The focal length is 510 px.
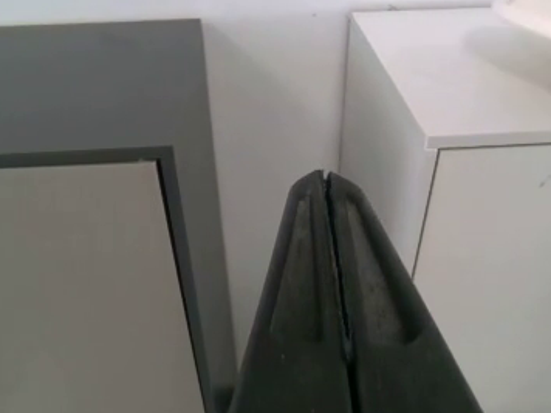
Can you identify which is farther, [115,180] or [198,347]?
[198,347]

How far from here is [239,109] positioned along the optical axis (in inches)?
27.80

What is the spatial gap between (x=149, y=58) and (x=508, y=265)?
418mm

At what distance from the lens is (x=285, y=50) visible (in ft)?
2.17

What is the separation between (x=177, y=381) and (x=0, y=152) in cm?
31.8

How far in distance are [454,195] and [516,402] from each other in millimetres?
385

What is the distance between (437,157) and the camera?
40.5 cm

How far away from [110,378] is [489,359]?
0.44 meters

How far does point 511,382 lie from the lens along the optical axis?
62.8cm

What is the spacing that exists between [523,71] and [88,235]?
1.415ft

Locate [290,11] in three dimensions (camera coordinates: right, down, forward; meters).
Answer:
(0.019, -0.240, 0.631)

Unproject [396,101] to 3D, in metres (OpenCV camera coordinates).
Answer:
(0.111, -0.096, 0.464)

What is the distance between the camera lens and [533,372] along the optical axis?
61.0cm

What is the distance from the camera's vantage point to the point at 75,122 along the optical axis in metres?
0.42

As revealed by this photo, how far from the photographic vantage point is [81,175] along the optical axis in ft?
1.31

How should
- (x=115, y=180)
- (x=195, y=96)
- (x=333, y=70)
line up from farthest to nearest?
(x=333, y=70) → (x=195, y=96) → (x=115, y=180)

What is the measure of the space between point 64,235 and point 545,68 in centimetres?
47.6

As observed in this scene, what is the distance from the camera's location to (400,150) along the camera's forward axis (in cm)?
46.0

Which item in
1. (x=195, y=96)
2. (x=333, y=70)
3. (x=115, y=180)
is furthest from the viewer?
(x=333, y=70)

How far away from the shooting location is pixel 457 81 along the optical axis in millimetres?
471

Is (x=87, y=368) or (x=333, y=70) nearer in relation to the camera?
(x=87, y=368)

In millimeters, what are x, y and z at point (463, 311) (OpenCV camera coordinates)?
(202, 113, 542)
